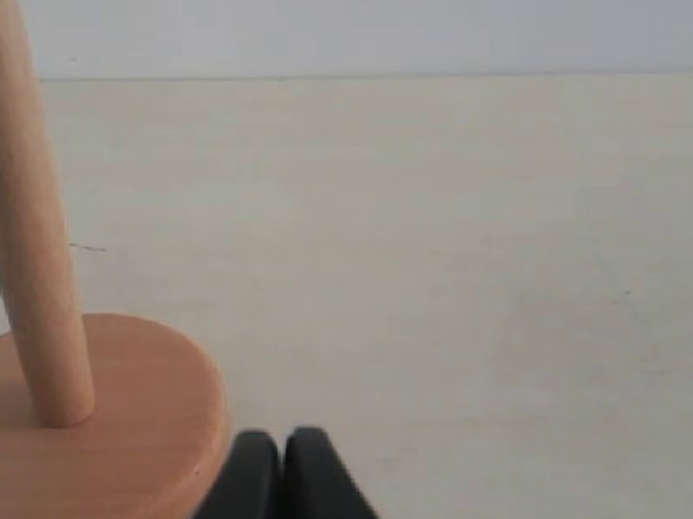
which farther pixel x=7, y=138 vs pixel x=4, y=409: pixel x=4, y=409
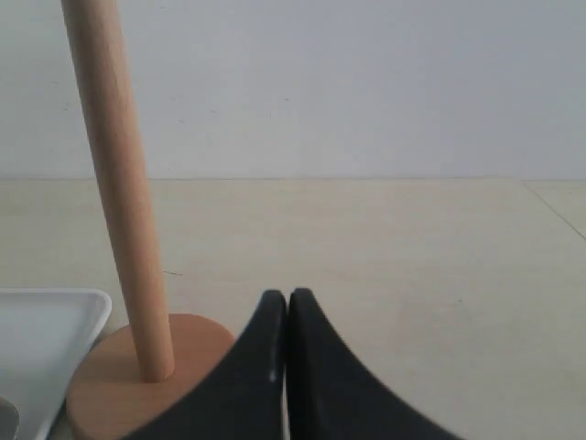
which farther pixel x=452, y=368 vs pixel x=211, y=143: pixel x=211, y=143
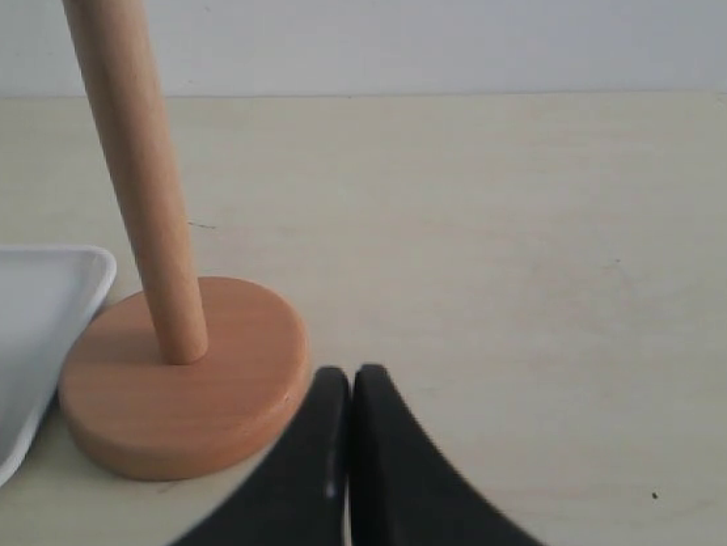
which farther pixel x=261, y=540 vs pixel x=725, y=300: pixel x=725, y=300
